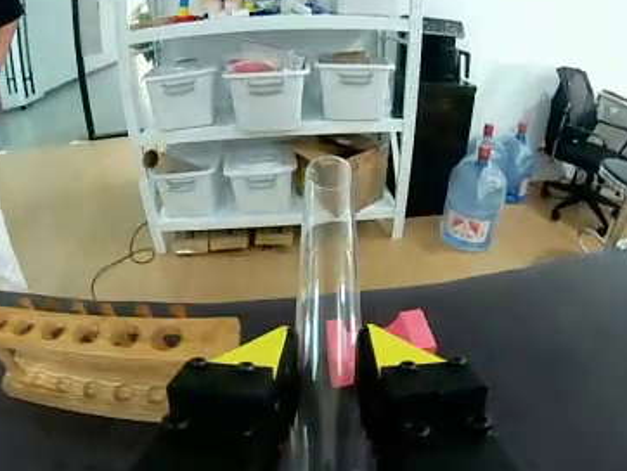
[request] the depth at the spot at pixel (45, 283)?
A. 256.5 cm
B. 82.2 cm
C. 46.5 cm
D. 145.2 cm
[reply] D. 145.2 cm
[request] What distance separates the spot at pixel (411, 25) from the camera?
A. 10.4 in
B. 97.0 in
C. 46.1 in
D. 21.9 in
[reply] C. 46.1 in
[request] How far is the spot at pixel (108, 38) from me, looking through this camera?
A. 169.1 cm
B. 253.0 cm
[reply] B. 253.0 cm
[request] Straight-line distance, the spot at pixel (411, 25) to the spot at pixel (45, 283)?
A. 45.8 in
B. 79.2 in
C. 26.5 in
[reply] B. 79.2 in
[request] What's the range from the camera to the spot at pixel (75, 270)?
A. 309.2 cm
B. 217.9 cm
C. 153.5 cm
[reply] C. 153.5 cm
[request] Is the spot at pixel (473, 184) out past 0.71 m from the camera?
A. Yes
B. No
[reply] A. Yes
